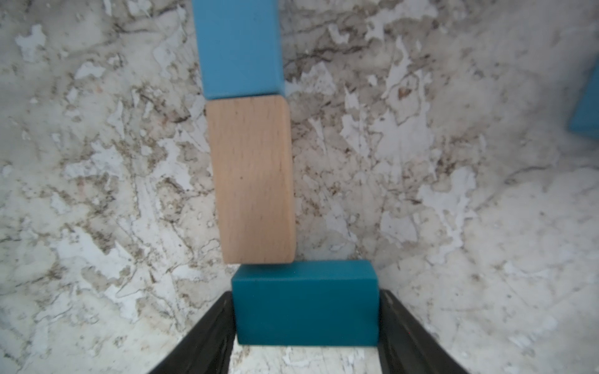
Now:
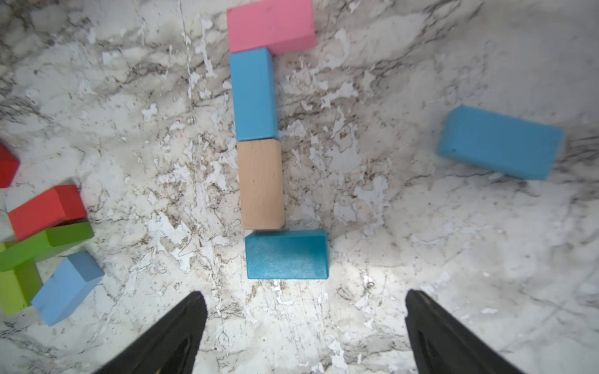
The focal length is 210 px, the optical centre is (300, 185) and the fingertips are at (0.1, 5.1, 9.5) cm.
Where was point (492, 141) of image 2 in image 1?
out of view
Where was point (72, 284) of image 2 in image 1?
out of view
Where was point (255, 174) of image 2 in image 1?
[244, 165]
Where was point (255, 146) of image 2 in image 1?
[242, 110]
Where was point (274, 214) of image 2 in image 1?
[280, 238]
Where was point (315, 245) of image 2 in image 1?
[356, 294]
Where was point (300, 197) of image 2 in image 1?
[324, 202]
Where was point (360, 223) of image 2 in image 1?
[424, 245]
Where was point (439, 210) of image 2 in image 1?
[556, 224]
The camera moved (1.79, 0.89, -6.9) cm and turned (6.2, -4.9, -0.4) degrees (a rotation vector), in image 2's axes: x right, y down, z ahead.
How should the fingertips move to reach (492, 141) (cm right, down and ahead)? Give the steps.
In image 1: out of view, so can't triangulate
Estimated depth ≈ 12.7 cm
Right of the camera ≈ 11.6 cm
Down from the camera ≈ -2.5 cm
From the fingertips = (right, down, depth) - fingertips = (11.6, -2.5, 12.7) - (0.1, 5.1, 9.5) = (11.5, -7.6, 3.2) cm
Between the fingers? no
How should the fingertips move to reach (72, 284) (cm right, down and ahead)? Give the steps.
In image 1: out of view, so can't triangulate
Estimated depth ≈ 17.9 cm
Right of the camera ≈ -19.6 cm
Down from the camera ≈ 7.8 cm
From the fingertips = (right, down, depth) - fingertips = (-19.6, 7.8, 17.9) - (0.1, 5.1, 9.5) = (-19.7, 2.7, 8.4) cm
Between the fingers? no
